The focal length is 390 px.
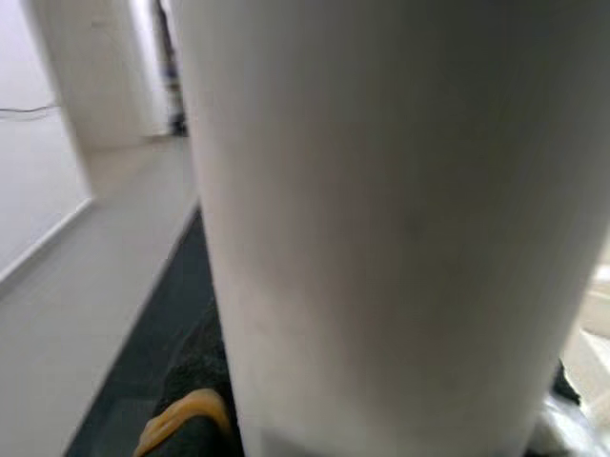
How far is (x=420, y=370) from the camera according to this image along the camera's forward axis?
5.2 cm

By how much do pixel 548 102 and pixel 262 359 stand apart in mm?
48

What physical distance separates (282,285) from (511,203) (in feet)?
0.095

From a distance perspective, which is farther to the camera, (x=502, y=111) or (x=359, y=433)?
(x=359, y=433)

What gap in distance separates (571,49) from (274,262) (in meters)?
0.040

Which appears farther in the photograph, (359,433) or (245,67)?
(359,433)

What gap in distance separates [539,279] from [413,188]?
21 millimetres

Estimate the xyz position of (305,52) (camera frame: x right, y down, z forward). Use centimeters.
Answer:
(0.0, -1.8, 4.0)

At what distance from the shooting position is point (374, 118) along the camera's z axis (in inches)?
1.60

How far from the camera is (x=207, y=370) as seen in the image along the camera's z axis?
0.066 m

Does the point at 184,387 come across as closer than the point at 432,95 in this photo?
No

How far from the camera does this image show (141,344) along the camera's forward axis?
27.9cm

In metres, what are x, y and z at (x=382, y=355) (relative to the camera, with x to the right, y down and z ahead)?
(0.010, 0.017, 0.051)

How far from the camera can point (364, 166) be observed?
0.042 m

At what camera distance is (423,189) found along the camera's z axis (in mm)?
43

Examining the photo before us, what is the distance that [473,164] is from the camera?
0.139 ft

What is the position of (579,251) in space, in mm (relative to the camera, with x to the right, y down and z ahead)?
(34, 3, 48)

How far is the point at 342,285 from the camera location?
47 millimetres

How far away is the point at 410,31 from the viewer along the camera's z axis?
38mm

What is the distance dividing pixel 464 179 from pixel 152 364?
10.70 inches
